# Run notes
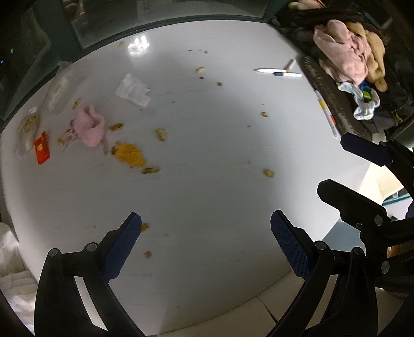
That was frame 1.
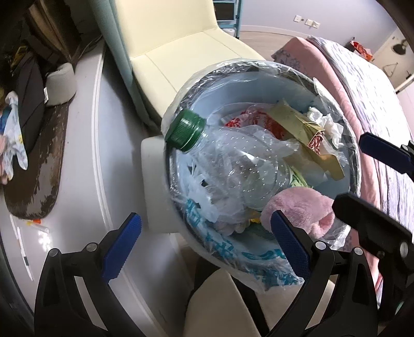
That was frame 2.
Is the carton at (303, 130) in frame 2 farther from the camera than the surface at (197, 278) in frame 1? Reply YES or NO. NO.
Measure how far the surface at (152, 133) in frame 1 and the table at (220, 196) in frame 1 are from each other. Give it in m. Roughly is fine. 0.17 m.
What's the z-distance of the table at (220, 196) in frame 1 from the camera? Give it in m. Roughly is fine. 0.27 m.
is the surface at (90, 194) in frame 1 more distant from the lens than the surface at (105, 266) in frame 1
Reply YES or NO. YES.
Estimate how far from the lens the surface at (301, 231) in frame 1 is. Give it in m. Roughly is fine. 0.08 m.
